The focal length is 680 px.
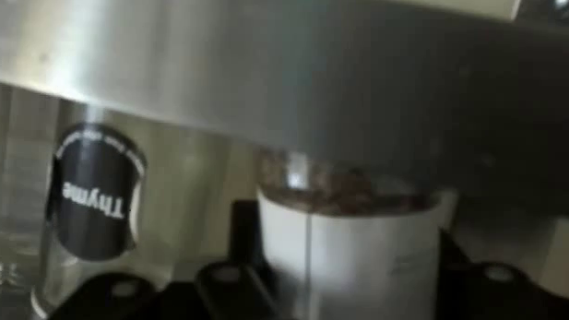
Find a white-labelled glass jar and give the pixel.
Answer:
(359, 287)

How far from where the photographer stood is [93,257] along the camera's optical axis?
0.149m

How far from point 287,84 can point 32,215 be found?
0.089 meters

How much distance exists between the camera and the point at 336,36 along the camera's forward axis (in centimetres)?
9.9

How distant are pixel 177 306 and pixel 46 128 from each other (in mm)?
60

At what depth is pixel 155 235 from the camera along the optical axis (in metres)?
0.151

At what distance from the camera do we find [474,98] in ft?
0.320

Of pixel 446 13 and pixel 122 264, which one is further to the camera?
pixel 122 264

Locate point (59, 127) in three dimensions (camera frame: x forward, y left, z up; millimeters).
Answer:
(153, 53, 8)

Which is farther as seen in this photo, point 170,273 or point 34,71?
point 170,273

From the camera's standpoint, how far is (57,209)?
0.495 feet

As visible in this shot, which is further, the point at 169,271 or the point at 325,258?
the point at 169,271

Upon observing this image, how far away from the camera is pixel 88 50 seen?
105 millimetres

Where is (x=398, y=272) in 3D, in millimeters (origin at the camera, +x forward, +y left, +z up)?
(131, -21, -21)

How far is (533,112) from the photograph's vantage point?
0.097m

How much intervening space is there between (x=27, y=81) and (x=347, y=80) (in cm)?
5.2

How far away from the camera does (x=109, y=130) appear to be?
144 mm
